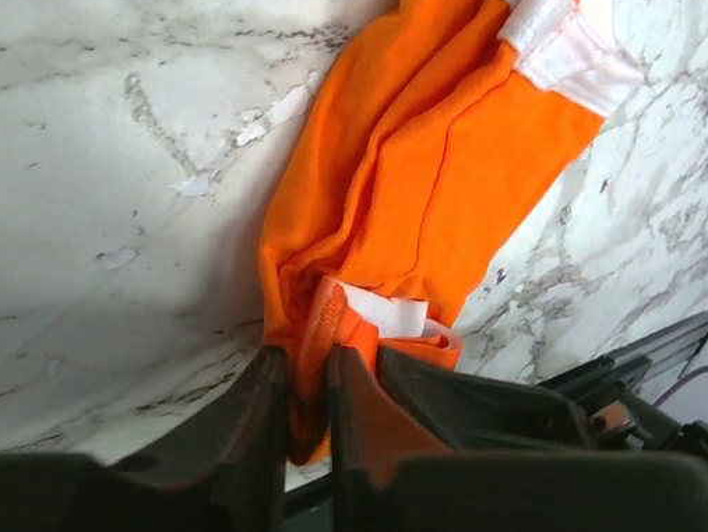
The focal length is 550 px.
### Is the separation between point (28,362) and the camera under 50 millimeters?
No

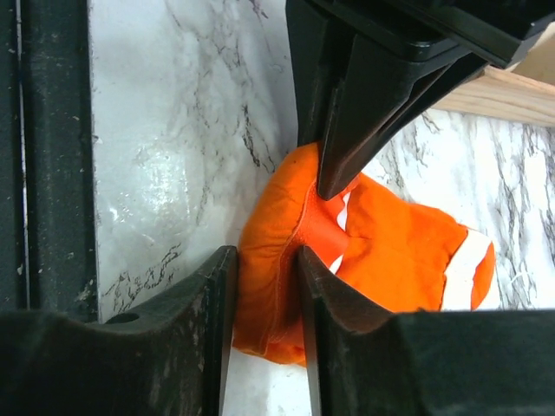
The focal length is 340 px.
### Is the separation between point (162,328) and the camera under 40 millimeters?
No

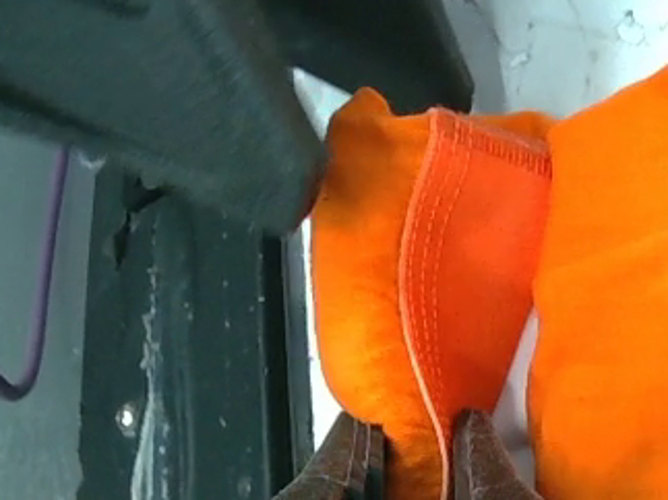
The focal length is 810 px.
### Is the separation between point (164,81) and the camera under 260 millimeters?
Yes

